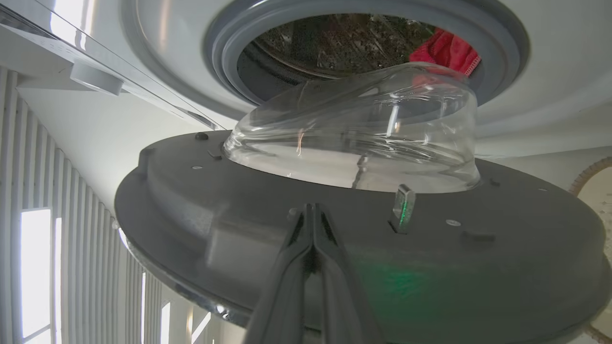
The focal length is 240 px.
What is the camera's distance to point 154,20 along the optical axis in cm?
17.3

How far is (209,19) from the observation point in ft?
0.560
